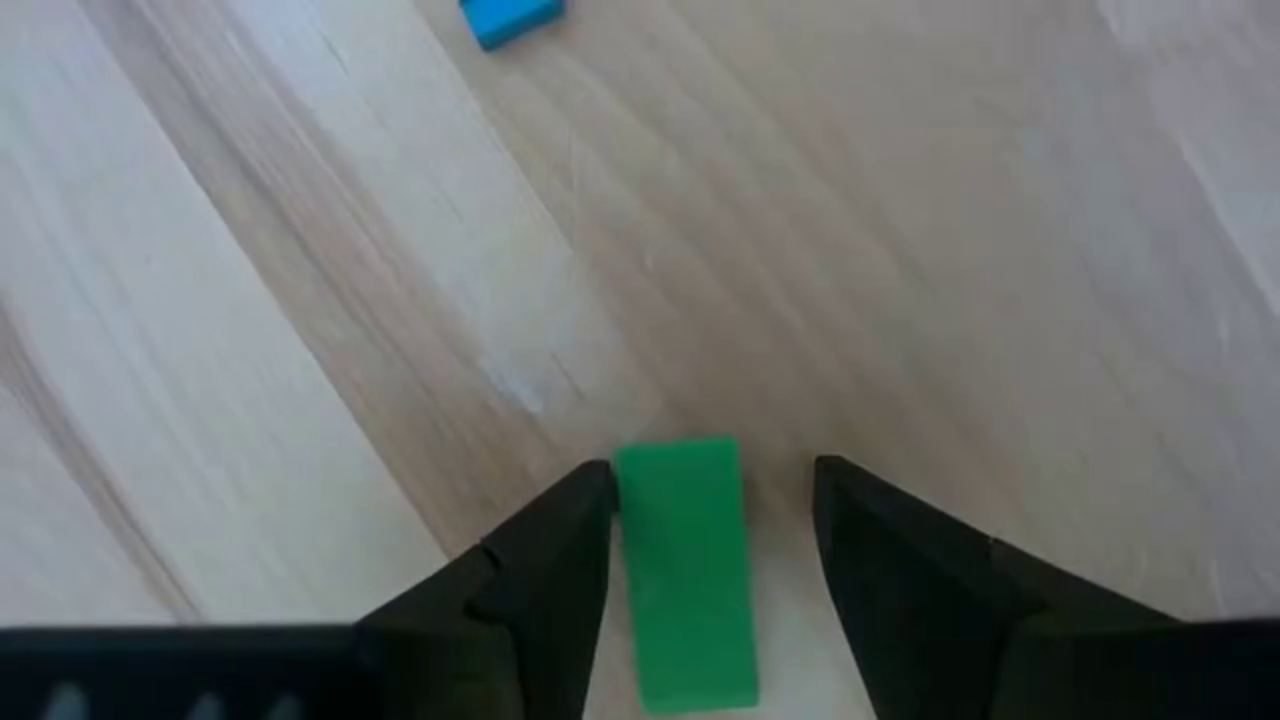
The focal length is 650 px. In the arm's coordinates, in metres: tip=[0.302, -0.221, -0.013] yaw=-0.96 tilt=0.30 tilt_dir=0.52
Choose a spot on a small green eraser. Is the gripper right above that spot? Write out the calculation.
Small green eraser: at (677, 477)
Where the gripper would land: (705, 479)
Gap right in the picture ≈ -0.006 m
Gap up in the picture ≈ 0.004 m
Picture right, in the arm's axes = (cos(yaw), sin(yaw)) = (cos(-0.96), sin(-0.96)) = (0.574, -0.819)
Picture up, in the arm's axes = (-sin(yaw), cos(yaw)) = (0.819, 0.574)
Move = gap right × picture right + gap up × picture up = -0.006 × (0.574, -0.819) + 0.004 × (0.819, 0.574) = (0.000, 0.007) m
New position = tip + move = (0.302, -0.221) + (0.000, 0.007) = (0.302, -0.214) m
Distance to move = √(0.000² + 0.007²) = 0.007 m
Lined up (within 0.02 m)? 0.007 < 0.02, so yes
